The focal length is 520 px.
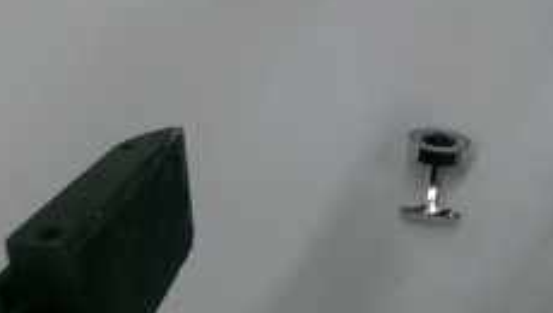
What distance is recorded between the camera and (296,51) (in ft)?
0.59

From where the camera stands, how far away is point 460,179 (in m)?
0.16

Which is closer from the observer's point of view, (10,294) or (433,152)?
(10,294)

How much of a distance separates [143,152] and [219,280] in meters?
0.09

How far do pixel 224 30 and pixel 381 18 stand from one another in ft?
0.18

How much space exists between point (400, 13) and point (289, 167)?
6.4 cm

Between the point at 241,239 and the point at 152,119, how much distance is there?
0.178ft

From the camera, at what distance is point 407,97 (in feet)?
0.54

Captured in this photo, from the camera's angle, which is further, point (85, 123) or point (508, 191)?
point (85, 123)

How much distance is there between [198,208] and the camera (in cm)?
17.8

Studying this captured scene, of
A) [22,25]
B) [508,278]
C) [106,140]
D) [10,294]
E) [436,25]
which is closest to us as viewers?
[10,294]

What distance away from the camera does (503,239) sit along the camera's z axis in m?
0.15

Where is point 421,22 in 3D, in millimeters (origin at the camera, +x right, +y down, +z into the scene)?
(49, -45, 169)

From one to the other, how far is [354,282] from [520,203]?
55 millimetres

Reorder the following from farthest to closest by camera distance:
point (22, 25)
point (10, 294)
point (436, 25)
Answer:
1. point (22, 25)
2. point (436, 25)
3. point (10, 294)

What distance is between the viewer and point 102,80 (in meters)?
0.20

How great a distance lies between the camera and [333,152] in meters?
0.17

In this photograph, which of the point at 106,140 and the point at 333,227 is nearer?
the point at 333,227

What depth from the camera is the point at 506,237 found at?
0.15 metres

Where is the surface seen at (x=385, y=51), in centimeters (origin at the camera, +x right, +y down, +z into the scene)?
(3.7, -3.5, 17.1)

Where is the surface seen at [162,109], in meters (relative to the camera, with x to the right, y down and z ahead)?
(-0.039, -0.017, 0.189)

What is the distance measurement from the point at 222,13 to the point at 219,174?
2.34 inches

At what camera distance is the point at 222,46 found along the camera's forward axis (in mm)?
188
